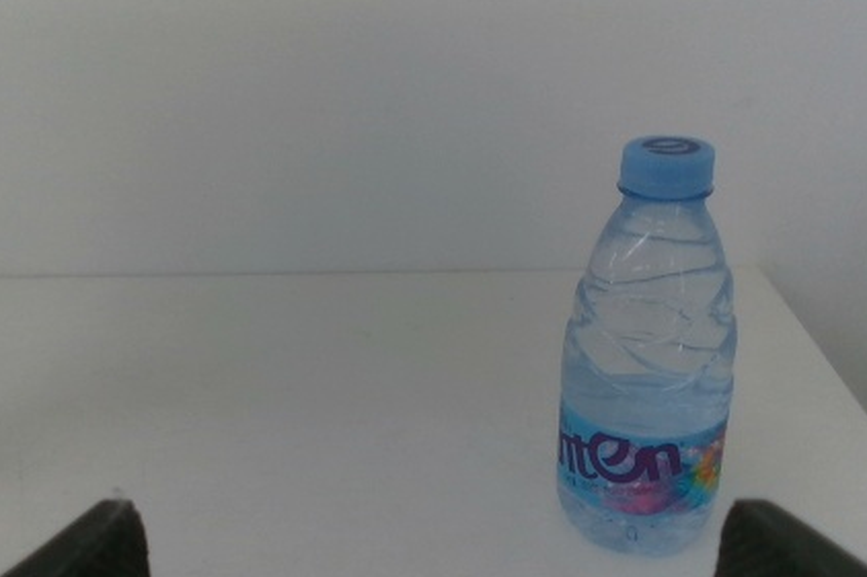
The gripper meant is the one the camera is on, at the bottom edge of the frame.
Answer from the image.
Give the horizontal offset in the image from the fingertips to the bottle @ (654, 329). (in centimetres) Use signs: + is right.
9.0

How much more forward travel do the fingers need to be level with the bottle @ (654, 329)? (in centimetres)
21.1

